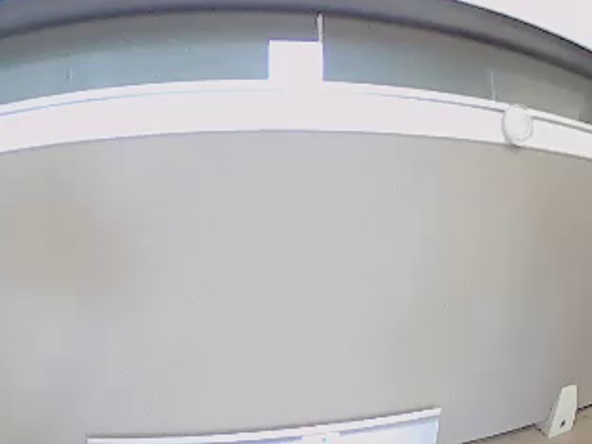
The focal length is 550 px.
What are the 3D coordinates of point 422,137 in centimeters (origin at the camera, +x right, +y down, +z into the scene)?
(9.9, -6.8, 40.5)

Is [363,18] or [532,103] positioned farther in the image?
[532,103]

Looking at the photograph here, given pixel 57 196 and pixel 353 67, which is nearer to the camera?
pixel 57 196

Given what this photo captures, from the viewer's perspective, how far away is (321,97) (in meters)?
0.382

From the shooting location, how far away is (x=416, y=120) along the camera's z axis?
401mm

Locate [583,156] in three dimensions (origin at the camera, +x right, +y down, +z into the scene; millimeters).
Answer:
(291, -77, 447)

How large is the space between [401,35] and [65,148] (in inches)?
10.79

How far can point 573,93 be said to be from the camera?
17.60 inches

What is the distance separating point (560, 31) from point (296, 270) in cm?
36.1

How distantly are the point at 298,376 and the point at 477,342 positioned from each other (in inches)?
6.62

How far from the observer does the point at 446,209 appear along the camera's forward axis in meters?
0.421

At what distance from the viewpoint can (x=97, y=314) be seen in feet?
1.243

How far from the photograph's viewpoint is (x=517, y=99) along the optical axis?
433 millimetres

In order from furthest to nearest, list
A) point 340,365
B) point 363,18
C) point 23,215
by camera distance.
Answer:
1. point 340,365
2. point 363,18
3. point 23,215

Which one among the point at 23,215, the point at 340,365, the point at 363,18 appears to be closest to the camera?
the point at 23,215

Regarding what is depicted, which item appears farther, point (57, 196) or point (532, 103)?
point (532, 103)

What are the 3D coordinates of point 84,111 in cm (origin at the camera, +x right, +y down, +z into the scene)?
(-14.7, -8.3, 34.6)

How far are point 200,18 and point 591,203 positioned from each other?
15.97 inches

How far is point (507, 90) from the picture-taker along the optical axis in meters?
0.429

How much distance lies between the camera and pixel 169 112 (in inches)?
14.20

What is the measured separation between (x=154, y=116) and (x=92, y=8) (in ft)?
0.350

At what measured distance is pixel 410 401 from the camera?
17.84 inches

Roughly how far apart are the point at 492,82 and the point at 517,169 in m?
0.081
